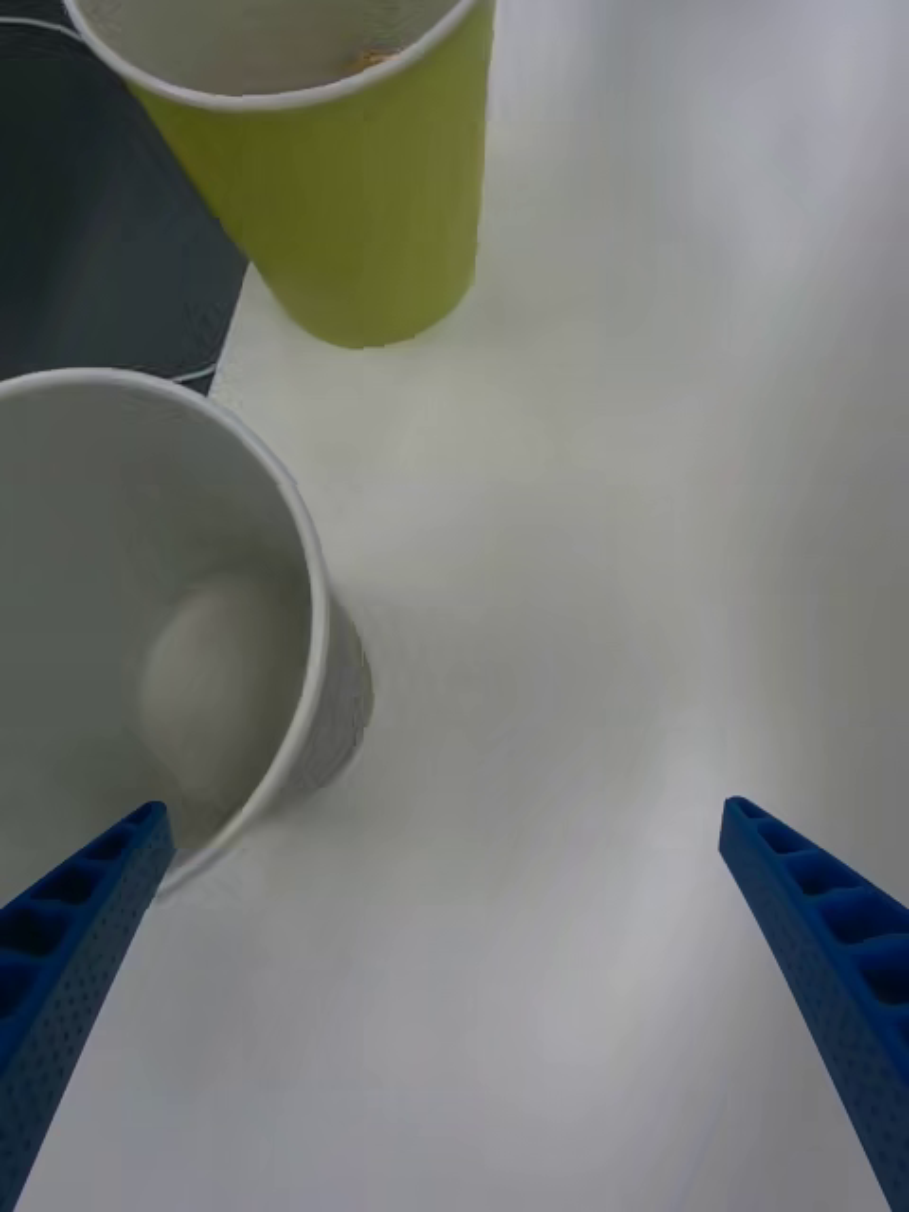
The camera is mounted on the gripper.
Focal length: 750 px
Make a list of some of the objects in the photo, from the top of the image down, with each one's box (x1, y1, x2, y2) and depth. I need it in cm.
- yellow-green paper cup: [66, 0, 494, 347]; 33.3 cm
- white paper cup: [0, 369, 371, 898]; 48.2 cm

